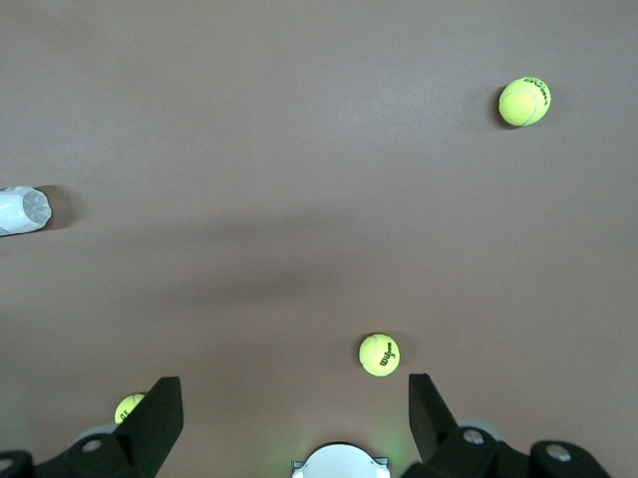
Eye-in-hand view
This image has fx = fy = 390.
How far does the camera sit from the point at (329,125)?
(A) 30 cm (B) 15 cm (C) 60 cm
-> (C)
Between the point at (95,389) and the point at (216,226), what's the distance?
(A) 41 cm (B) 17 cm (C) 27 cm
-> (A)
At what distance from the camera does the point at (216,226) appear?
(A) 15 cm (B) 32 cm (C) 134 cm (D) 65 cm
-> (D)
